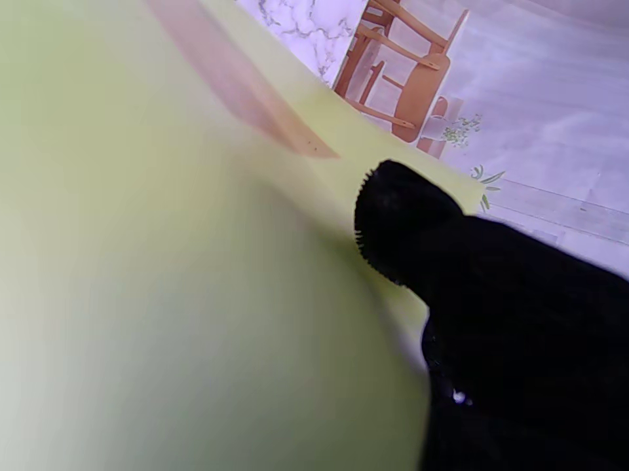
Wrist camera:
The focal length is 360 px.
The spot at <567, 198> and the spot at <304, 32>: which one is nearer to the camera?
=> The spot at <304, 32>
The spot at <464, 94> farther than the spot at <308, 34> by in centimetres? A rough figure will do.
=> 24 cm
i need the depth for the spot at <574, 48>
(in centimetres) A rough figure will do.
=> 61 cm
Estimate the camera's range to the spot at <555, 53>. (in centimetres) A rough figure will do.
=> 62 cm
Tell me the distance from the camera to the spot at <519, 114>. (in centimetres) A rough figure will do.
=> 60 cm
